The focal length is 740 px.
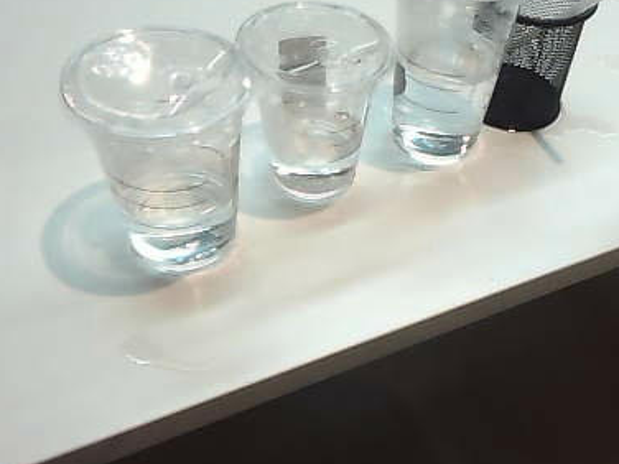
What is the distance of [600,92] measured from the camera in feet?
2.00

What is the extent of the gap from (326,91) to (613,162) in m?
0.25

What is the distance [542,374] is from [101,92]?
3.512ft

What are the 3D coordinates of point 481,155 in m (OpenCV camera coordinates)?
(0.130, -0.058, 0.554)

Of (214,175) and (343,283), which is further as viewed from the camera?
(343,283)

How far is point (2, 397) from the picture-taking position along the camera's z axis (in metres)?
0.41

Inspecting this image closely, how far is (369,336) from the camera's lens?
44.3 cm

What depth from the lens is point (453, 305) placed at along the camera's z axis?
0.46 m

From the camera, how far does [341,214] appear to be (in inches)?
20.07

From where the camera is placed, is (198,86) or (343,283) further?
(343,283)

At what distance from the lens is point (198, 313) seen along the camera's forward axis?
1.488ft

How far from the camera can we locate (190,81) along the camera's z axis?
0.40 meters

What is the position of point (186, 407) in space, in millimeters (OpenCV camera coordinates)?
(-65, 94, 412)

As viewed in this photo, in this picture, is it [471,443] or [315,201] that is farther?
[471,443]

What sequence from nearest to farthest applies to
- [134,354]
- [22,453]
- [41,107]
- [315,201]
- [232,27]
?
[22,453] < [134,354] < [315,201] < [41,107] < [232,27]

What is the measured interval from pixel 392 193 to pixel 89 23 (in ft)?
1.02

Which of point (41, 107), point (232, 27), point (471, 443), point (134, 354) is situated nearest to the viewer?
point (134, 354)

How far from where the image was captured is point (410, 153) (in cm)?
54.4

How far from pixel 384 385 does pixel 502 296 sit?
0.82 metres

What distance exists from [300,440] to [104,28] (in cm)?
75.5

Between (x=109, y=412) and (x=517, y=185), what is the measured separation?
1.021 feet

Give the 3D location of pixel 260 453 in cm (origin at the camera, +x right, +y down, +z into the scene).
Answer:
(-7.4, 34.3, 117.9)

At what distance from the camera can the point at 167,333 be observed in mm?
443
